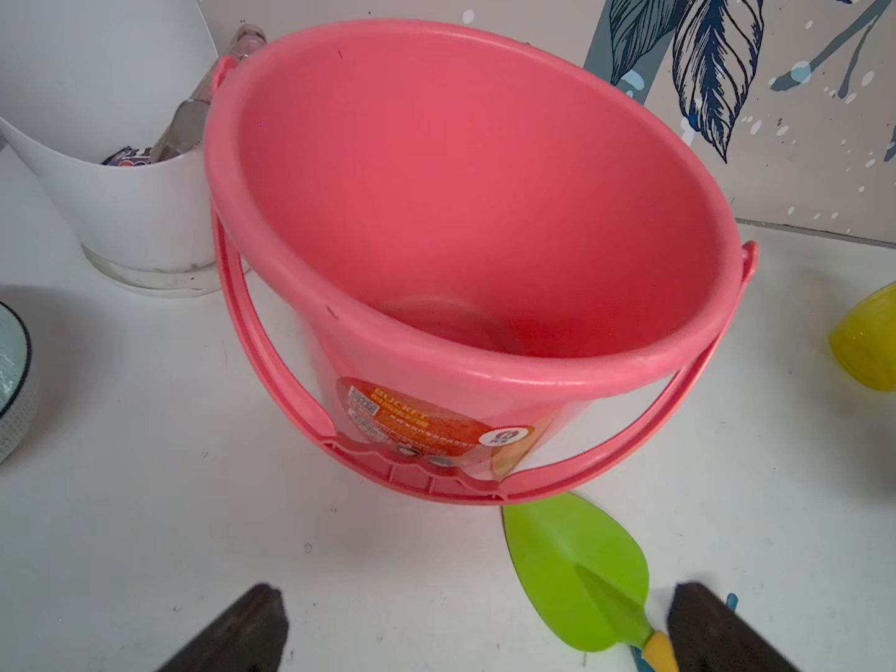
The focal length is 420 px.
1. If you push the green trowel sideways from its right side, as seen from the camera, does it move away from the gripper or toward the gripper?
toward the gripper
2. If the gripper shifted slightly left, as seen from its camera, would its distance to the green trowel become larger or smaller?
larger
